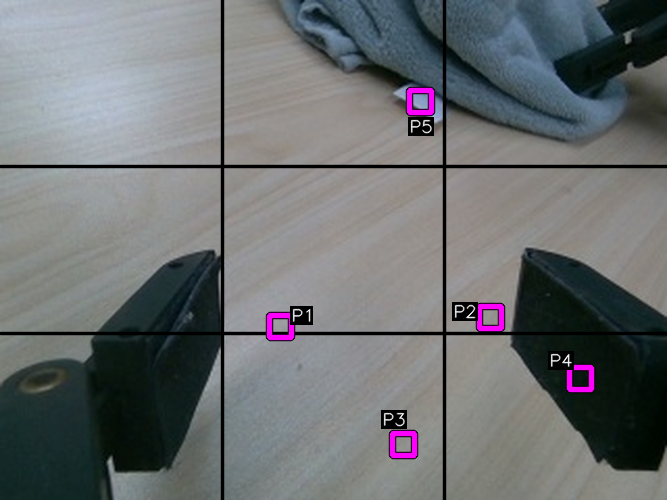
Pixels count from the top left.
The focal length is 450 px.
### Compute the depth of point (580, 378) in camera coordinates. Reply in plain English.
Point (580, 378) sits about 0.079 m away.

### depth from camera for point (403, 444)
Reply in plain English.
The camera is 0.138 m from point (403, 444).

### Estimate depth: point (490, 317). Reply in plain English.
Roughly 0.176 m from the viewpoint.

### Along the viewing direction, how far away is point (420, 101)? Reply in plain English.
Estimated at 0.255 m.

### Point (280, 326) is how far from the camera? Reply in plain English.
Maybe 0.152 m.

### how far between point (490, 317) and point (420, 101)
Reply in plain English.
Straight line: 0.136 m.

